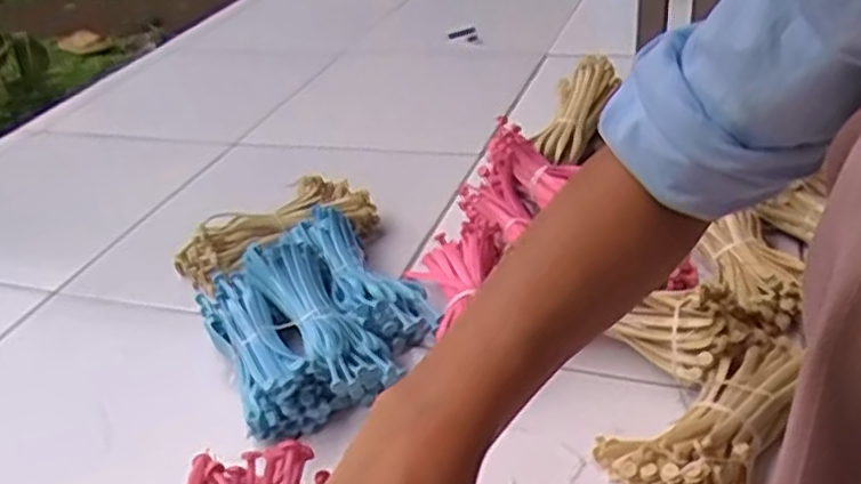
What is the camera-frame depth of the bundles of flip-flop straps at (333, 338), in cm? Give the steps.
Opposite edges: (246, 425), (437, 313)
True size across the view ~ 21.6 cm
Size in pixels = sqrt((437 - 246)**2 + (425 - 313)**2) = 221 px
Focal length ~ 790 px
Distance = focal length * true size / size in pixels = 790 * 21.6 / 221 = 77.2 cm
